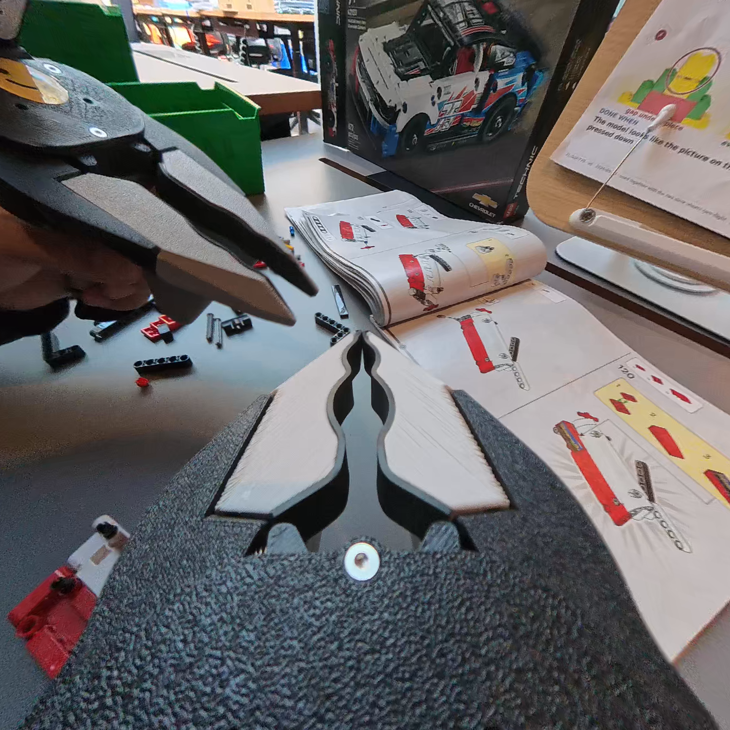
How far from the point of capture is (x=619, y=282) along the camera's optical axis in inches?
13.46

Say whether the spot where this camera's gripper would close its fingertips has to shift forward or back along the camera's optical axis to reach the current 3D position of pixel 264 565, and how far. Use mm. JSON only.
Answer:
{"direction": "back", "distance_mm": 102}

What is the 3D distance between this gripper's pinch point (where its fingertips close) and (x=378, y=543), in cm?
11.1

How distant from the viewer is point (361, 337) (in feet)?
0.432

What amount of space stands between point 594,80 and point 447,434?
1.269 feet

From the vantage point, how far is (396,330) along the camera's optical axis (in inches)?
10.67

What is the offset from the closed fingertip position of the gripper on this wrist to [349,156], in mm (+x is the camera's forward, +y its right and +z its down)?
(443, -29, -392)

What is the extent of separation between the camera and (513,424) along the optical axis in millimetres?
218

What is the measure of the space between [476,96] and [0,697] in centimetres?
60.9

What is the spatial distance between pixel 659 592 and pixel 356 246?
0.345 m

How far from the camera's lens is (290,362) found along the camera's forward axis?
251 mm

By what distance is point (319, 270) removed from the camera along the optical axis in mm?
339

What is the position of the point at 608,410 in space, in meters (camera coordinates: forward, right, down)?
(0.230, 0.183, 0.034)

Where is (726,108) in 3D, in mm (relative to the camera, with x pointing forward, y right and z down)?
(235, 278, -197)

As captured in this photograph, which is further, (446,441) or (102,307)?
(102,307)

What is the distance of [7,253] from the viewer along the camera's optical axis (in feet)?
0.460

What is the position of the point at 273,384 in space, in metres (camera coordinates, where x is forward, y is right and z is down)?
(0.235, -0.070, 0.015)

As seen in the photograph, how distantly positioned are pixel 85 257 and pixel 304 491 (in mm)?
166

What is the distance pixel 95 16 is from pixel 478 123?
1.867ft

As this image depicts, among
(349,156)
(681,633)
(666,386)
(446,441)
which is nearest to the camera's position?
(446,441)

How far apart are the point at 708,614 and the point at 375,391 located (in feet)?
0.684

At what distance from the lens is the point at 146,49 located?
3.632 ft

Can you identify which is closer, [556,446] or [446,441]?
[446,441]

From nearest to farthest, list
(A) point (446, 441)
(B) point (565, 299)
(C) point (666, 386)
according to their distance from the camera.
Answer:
(A) point (446, 441)
(C) point (666, 386)
(B) point (565, 299)

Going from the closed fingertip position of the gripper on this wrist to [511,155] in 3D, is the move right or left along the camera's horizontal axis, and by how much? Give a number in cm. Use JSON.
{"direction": "right", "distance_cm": 18.0}

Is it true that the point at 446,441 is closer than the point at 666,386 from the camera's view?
Yes

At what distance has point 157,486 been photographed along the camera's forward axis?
183 millimetres
